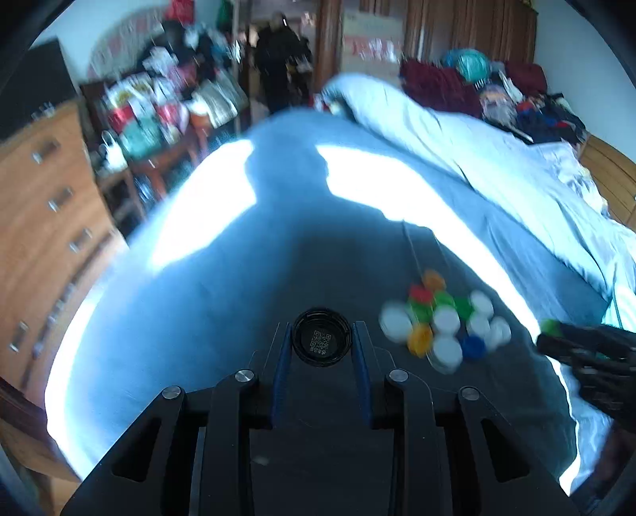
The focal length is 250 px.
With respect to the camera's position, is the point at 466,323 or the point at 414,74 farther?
the point at 414,74

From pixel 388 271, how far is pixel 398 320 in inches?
3.30

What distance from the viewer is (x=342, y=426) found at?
0.167 meters

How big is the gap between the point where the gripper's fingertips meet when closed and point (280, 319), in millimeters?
116

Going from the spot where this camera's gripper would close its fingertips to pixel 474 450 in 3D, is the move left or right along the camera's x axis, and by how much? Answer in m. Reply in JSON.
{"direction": "right", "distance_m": 0.041}

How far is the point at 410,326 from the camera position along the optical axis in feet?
0.758

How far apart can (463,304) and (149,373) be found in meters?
0.353

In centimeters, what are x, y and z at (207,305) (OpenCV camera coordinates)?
(-11.8, 4.0, 24.0)

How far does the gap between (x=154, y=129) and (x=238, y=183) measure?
1.008m

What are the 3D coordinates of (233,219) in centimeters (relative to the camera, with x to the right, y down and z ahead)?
(-12.9, -7.5, 35.3)

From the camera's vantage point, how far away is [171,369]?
0.594 feet

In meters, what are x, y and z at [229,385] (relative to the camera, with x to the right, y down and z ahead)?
(-0.030, 0.039, 0.072)

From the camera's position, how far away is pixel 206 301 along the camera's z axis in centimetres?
24.3

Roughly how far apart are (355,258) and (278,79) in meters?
3.241

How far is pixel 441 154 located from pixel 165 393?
799 millimetres

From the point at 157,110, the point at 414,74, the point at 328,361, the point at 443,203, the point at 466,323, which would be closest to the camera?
the point at 328,361

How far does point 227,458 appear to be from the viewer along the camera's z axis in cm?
4.3

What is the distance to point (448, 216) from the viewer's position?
435 mm

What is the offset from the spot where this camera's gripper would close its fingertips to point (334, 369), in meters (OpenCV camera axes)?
(0.015, 0.055, 0.073)

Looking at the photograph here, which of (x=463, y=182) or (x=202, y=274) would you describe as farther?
(x=463, y=182)

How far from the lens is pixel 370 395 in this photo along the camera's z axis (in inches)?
2.89

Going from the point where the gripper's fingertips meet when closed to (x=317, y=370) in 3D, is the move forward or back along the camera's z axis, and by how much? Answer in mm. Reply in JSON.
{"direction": "forward", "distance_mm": 72}

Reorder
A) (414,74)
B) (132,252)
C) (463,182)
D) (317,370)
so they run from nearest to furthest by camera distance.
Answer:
(317,370) < (132,252) < (463,182) < (414,74)

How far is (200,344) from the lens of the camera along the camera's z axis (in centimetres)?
20.6

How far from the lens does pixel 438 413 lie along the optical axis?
0.203 ft

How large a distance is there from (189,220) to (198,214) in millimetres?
18

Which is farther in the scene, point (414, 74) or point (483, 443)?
point (414, 74)
